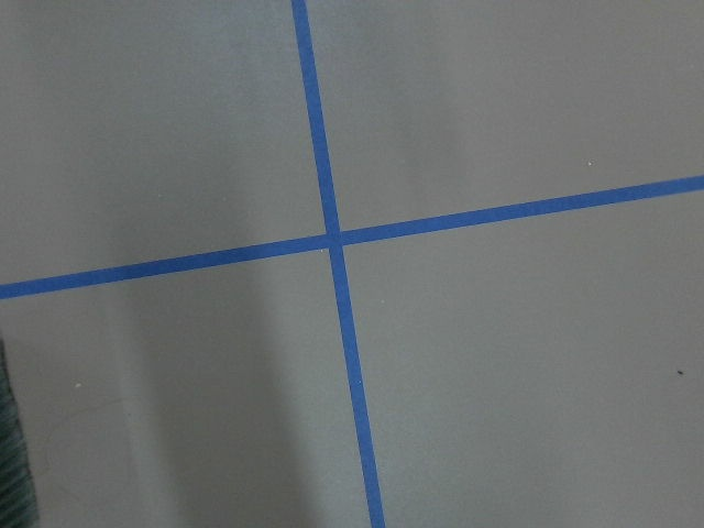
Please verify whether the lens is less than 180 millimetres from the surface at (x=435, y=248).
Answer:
no
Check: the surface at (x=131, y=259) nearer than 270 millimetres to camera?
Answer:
no
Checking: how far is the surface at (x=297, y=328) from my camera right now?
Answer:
359 millimetres
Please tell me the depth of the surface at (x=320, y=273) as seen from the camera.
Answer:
357 millimetres
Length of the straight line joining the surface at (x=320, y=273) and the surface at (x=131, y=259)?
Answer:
132 millimetres
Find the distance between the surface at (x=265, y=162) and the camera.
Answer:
352 millimetres
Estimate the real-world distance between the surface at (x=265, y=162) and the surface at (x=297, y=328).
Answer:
118 millimetres
